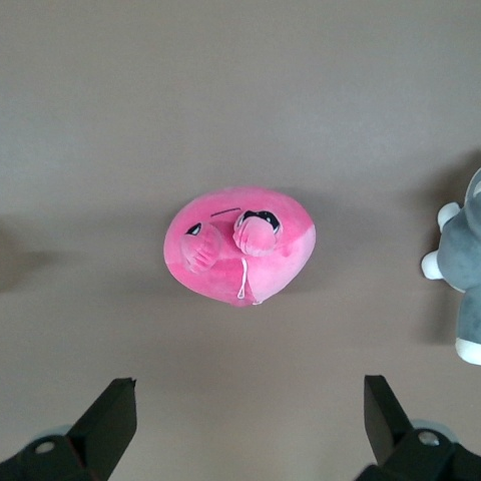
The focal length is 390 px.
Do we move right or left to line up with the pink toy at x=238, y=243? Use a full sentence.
Compared with the jaws, the pink toy at x=238, y=243 is off to the left.
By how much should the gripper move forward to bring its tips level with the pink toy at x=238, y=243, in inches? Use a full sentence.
Ignoring sideways offset, the pink toy at x=238, y=243 is ahead of the fingertips along the gripper's pointing direction by 9.0 inches.
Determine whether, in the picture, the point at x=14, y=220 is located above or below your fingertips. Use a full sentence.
In the picture, the point at x=14, y=220 is above the fingertips.
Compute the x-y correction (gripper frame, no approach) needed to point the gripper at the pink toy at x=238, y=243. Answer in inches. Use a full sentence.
To line the gripper up with the pink toy at x=238, y=243 in its own frame, it should move 0.9 inches to the left and 1.3 inches up.
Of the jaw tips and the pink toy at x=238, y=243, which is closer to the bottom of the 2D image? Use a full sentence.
The jaw tips are closer to the bottom edge than the pink toy at x=238, y=243.
